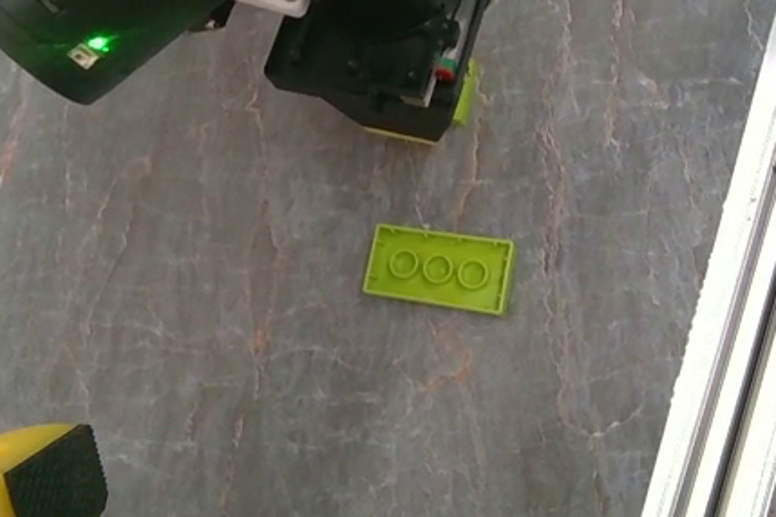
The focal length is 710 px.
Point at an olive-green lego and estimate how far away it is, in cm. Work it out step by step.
Position in the image: (418, 266)
Edge pixels: (369, 259), (509, 278)
Apparent size = sqrt((509 - 369)^2 + (278 - 259)^2) = 141 px
True size: about 6.7 cm
Depth = focal length * true size / apparent size = 710 * 6.7 / 141 = 33.7 cm
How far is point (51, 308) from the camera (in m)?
0.379
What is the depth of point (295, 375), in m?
0.330
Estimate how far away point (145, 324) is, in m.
0.360
